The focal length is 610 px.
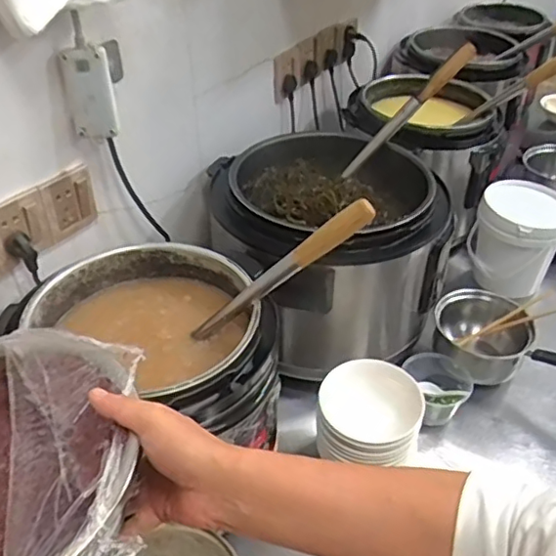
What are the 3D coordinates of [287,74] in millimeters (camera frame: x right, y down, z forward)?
(21, -428, 1285)

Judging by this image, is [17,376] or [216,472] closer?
[216,472]

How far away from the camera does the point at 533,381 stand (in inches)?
43.37

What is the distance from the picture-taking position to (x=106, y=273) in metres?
0.882

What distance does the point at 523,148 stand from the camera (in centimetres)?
171.1

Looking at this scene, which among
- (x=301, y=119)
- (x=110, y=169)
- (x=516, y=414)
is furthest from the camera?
(x=301, y=119)

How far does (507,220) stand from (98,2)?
828mm

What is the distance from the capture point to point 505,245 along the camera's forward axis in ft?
4.029

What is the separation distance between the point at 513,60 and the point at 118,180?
1.210 m

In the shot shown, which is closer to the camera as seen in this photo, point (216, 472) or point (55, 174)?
point (216, 472)

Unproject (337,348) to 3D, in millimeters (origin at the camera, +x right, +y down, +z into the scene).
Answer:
(109, 128, 1096)

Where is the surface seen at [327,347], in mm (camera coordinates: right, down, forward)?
(90, 125, 1088)

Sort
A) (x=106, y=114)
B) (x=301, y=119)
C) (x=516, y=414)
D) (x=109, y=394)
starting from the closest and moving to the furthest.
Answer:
(x=109, y=394)
(x=106, y=114)
(x=516, y=414)
(x=301, y=119)

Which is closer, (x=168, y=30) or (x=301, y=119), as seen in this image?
(x=168, y=30)

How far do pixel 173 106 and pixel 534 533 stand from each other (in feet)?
2.813

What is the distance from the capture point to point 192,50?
1004mm

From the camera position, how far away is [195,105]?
1071 millimetres

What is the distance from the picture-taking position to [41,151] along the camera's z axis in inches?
32.53

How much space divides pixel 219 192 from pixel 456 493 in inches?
26.97

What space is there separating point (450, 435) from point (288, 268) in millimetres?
464

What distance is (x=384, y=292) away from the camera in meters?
1.107

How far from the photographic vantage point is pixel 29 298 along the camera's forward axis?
77.8 cm

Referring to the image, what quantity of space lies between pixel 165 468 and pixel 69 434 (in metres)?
0.095
